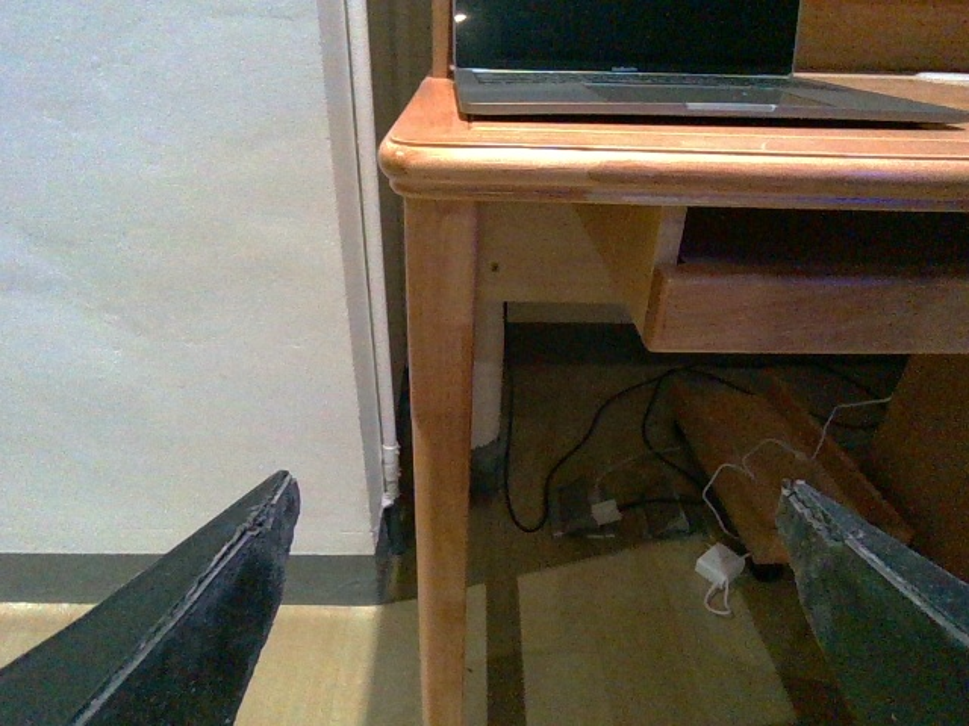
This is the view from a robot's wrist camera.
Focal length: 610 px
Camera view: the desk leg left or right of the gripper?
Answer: The answer is left.
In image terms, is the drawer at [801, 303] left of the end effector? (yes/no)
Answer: no
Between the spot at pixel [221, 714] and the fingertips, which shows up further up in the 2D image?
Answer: The fingertips are further up in the 2D image.
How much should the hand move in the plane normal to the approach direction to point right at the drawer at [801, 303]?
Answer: Move 161 mm to the right and 59 mm down.
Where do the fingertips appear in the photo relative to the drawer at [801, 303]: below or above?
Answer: The fingertips appear below the drawer at [801, 303] in the photo.
